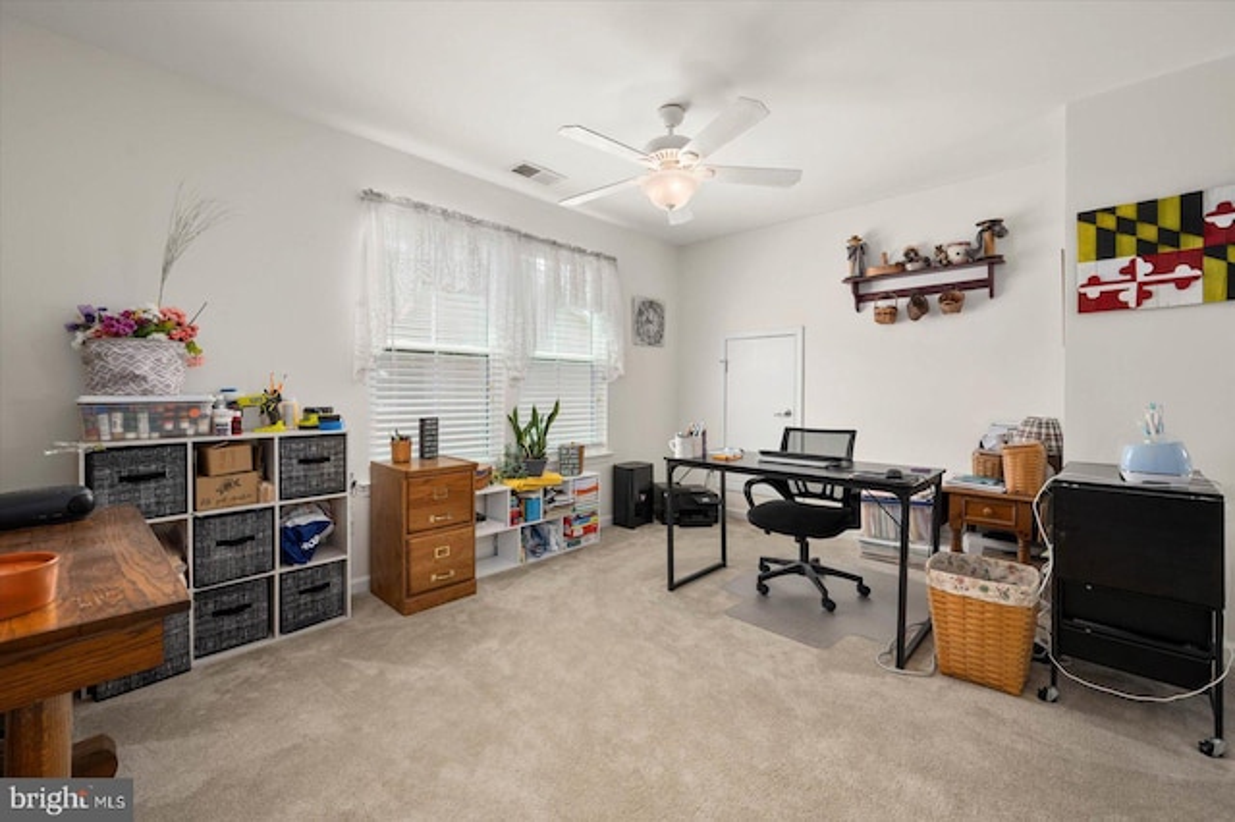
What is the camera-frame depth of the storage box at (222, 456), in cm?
249.8
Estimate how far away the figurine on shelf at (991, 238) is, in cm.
372.1
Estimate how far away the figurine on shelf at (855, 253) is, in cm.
434.0
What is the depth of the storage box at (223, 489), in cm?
249.7
